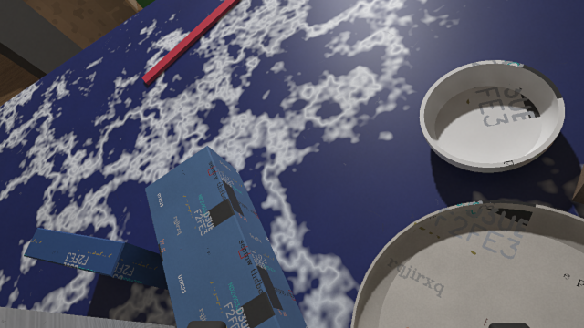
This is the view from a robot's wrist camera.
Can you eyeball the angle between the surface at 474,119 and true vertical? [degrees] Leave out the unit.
90
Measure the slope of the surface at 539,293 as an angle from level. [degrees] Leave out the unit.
0
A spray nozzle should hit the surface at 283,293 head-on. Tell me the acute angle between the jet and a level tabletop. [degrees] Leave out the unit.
0
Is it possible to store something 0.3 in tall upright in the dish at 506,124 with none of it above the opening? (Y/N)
Y
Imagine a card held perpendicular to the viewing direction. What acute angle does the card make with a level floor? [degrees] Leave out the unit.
36
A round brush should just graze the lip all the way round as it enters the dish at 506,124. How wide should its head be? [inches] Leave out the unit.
2.5
